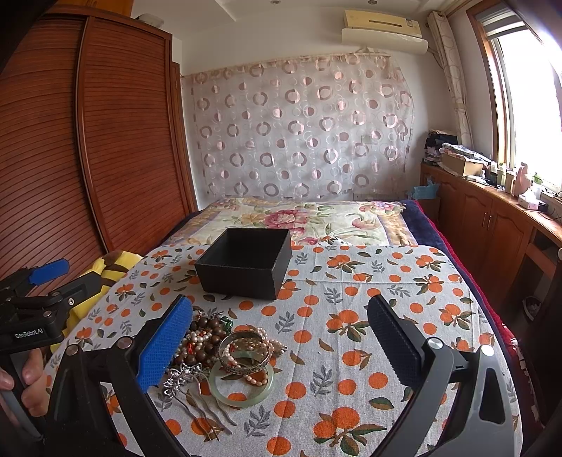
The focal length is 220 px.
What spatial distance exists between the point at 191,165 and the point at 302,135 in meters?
1.284

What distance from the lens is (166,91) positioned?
102.1 centimetres

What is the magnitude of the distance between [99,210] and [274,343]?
0.942 metres

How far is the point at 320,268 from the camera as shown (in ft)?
1.208

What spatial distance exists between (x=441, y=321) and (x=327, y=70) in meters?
2.199

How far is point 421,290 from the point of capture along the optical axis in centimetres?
28.0

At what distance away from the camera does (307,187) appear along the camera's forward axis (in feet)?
7.124

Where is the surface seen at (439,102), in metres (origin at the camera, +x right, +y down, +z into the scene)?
(1.659, -1.395, 1.450)

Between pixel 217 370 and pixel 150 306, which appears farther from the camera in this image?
pixel 150 306

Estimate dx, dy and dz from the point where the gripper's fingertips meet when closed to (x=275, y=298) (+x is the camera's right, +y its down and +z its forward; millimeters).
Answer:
(-7, 52, 177)

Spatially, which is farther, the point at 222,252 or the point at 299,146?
the point at 299,146

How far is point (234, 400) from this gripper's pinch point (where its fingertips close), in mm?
141

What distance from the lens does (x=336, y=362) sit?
8.11 inches

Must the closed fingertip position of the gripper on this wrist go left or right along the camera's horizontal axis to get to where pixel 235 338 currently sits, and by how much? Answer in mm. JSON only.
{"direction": "left", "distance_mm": 54}

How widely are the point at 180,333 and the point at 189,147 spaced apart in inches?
98.74

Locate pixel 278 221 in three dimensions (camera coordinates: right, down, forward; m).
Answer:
(-0.009, -0.088, 1.256)

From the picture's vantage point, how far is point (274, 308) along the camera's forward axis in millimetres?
295

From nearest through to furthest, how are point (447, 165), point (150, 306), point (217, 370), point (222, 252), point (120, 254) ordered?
point (217, 370) → point (150, 306) → point (222, 252) → point (120, 254) → point (447, 165)

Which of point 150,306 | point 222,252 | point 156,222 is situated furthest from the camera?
point 156,222

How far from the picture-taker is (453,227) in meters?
1.304

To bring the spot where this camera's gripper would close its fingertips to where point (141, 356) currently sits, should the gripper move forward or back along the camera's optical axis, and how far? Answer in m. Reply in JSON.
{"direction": "back", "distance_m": 0.072}

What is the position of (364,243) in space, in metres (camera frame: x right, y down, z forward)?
(0.387, 0.027, 0.945)

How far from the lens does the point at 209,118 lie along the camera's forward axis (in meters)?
1.979

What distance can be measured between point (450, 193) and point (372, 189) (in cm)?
83.8

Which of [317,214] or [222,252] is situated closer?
[222,252]

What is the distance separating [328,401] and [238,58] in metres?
2.556

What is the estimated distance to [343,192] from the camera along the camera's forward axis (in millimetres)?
2126
